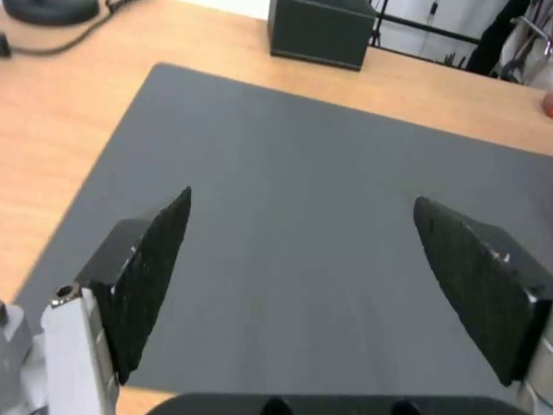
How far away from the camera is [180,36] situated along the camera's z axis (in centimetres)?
58.5

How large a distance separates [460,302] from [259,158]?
1.080ft

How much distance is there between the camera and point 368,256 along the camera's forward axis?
0.347m

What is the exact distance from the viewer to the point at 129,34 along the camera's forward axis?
0.550m

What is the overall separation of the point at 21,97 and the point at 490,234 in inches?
20.19

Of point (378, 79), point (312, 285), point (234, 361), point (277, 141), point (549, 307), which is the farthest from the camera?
point (378, 79)

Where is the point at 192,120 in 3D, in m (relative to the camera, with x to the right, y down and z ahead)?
(-0.123, -0.095, 0.428)

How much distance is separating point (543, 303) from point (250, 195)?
310mm

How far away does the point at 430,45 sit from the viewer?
2.929 m

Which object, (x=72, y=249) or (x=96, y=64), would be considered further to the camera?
(x=96, y=64)

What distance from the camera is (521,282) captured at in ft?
0.258

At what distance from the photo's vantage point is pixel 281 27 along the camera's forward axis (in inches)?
22.13

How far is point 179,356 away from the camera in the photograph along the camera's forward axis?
24.9 cm

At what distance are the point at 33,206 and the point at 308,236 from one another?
29.4cm

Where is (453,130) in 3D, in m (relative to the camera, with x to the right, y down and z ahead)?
(0.343, -0.112, 0.560)

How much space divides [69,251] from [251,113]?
28.4cm

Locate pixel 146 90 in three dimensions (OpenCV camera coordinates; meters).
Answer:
(-0.200, -0.135, 0.449)

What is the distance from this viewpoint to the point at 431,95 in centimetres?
63.2

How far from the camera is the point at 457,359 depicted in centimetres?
29.5

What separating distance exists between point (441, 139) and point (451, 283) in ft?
1.638

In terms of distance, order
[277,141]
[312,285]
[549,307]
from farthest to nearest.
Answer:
[277,141]
[312,285]
[549,307]

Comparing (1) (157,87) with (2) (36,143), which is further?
(1) (157,87)

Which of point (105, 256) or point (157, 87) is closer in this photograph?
point (105, 256)
